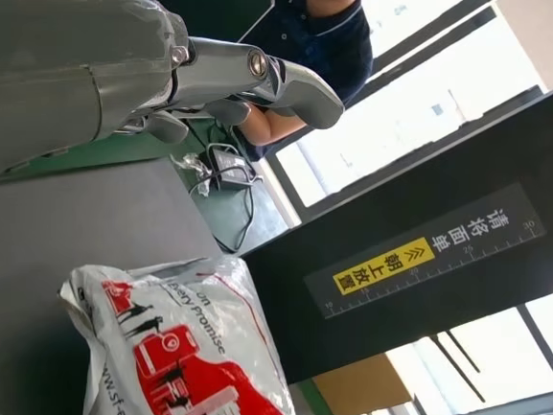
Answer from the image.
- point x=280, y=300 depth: 454 mm
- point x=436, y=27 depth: 2799 mm
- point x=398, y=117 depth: 3053 mm
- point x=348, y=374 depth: 615 mm
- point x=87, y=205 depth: 353 mm
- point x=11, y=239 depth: 267 mm
